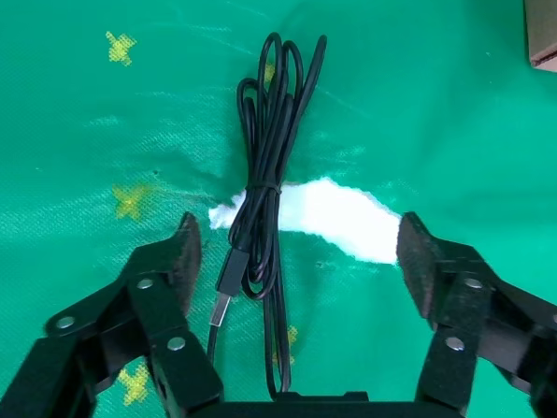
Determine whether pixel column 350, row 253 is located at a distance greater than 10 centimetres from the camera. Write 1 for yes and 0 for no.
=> 1
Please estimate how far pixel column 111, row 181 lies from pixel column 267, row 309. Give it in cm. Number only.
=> 11.3
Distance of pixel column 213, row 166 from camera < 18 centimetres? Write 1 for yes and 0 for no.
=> 0
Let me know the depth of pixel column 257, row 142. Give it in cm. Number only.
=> 23.0
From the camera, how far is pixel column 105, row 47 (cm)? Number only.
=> 23.2
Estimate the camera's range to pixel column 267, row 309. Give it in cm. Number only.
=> 22.9
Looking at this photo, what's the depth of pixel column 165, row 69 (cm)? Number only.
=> 24.0
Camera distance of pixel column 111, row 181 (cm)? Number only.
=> 22.5
